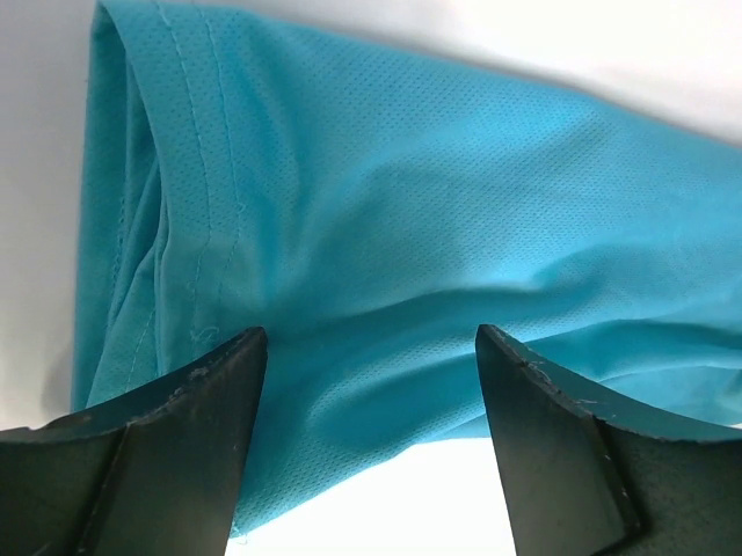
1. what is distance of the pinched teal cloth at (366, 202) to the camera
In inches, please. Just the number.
6.0
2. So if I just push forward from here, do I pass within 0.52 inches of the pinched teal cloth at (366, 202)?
No.
